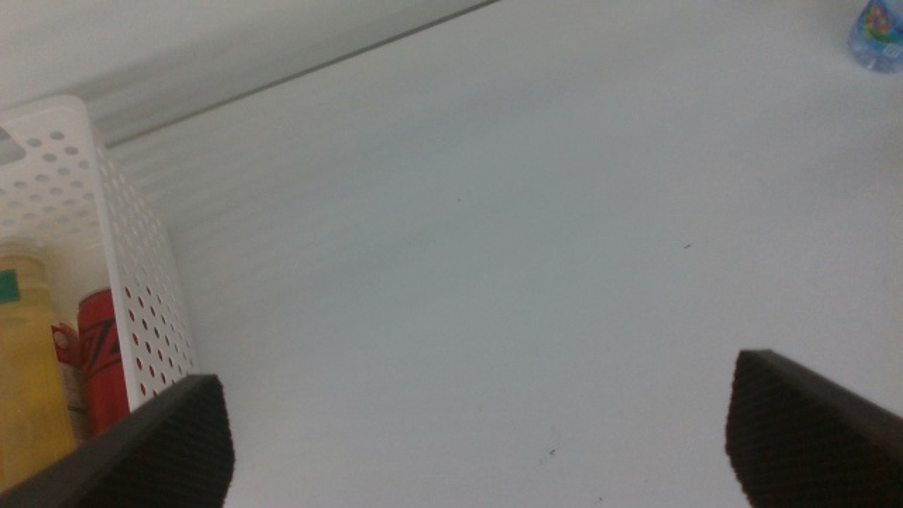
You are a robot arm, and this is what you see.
The red can at [105, 376] is out of line with the gripper, and to fix that it must be moved in the image to the right.
Relative to the yellow juice bottle at [23, 421], the gripper is on the right.
Gripper direction (vertical, image) to get closer to the yellow juice bottle at [23, 421]: down.
